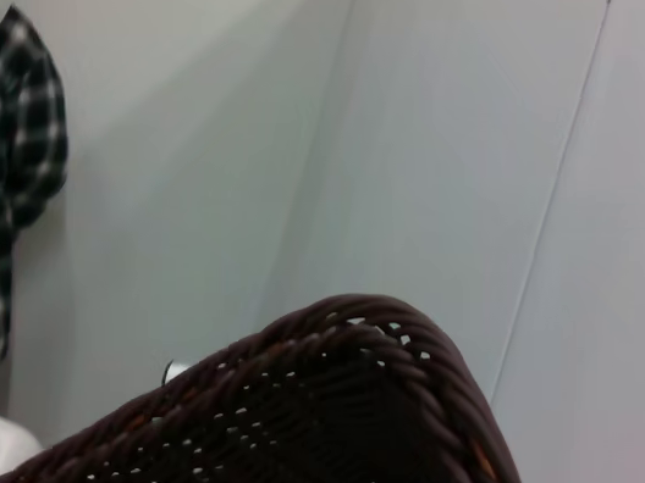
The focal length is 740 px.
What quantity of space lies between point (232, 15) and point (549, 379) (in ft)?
2.174

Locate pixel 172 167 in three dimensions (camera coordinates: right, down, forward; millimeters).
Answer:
(-206, -102, 1025)

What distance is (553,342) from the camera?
0.632 m

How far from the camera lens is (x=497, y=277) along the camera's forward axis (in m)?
0.715

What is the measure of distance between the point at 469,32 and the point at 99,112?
1.599 feet

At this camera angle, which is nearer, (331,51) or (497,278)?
(497,278)

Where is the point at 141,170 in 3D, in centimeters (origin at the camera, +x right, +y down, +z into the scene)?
(-24.7, -9.7, 101.3)

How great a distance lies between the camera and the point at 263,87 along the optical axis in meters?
1.051

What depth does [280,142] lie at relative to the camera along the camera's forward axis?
42.04 inches

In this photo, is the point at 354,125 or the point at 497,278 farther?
the point at 354,125

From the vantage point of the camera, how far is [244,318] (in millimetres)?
1087

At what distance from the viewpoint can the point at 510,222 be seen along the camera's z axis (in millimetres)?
721

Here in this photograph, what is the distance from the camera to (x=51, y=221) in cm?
99.8

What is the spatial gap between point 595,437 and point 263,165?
62.9 centimetres

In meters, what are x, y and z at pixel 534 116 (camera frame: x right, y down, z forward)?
(0.211, -0.125, 0.734)

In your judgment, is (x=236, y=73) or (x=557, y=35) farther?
(x=236, y=73)

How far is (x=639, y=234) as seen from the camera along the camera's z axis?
1.936 feet

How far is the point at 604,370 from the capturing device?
1.912 ft

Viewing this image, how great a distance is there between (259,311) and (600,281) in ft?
1.899

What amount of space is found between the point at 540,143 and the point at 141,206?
555 millimetres

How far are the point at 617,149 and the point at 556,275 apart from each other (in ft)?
0.394
